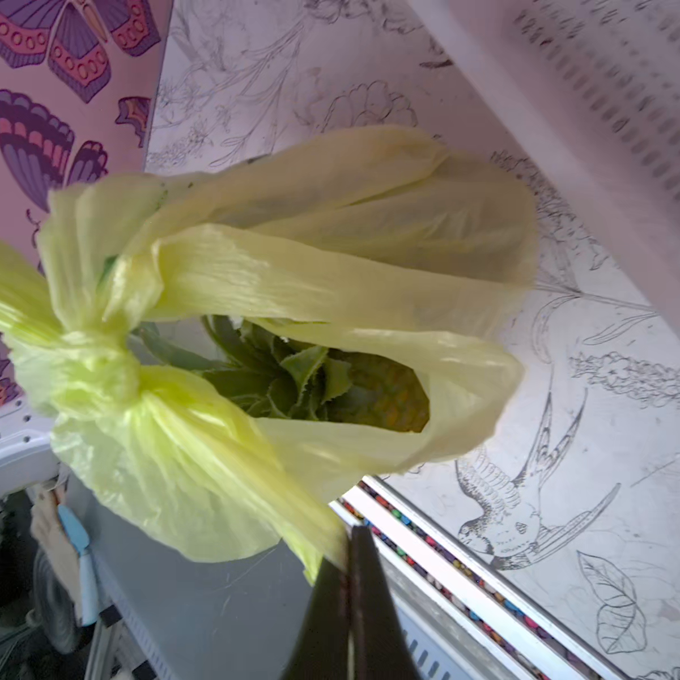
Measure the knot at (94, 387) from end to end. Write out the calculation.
Actual size ≈ 2.3 cm
Edge pixels: (93, 419), (97, 333)
Apparent size = √((97 − 93)² + (419 − 333)²) = 86 px
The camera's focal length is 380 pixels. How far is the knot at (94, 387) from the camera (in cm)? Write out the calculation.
Depth = focal length × actual size ÷ apparent size = 380 × 2.3 ÷ 86 = 10.2 cm
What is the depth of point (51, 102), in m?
0.514
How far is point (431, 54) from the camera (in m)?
0.319
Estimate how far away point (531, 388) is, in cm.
29.1
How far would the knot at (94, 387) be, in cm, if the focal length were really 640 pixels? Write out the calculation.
Depth = focal length × actual size ÷ apparent size = 640 × 2.3 ÷ 86 = 17.1 cm
